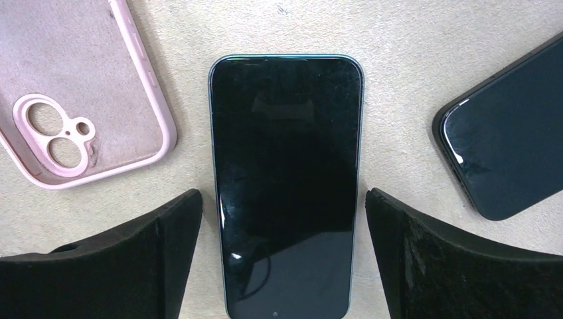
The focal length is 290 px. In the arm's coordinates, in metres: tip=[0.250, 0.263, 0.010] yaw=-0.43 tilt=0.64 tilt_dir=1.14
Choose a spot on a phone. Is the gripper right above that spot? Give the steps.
Phone: pixel (285, 180)
Going straight down, the gripper lands at: (283, 193)
Error right in the picture ~ 0.000 m
Error up in the picture ~ 0.009 m
Picture right, in the arm's axes = (cos(yaw), sin(yaw)) = (cos(-0.43), sin(-0.43)) = (0.909, -0.417)
Picture up, in the arm's axes = (-sin(yaw), cos(yaw)) = (0.417, 0.909)
Move = error right * picture right + error up * picture up = 0.000 * (0.909, -0.417) + 0.009 * (0.417, 0.909) = (0.004, 0.008) m
Target = tip + move = (0.250, 0.263) + (0.004, 0.008) = (0.254, 0.271) m
Length of the move = sqrt(0.004**2 + 0.008**2) = 0.009 m
Lined up (within 0.02 m)? 0.009 < 0.02, so yes
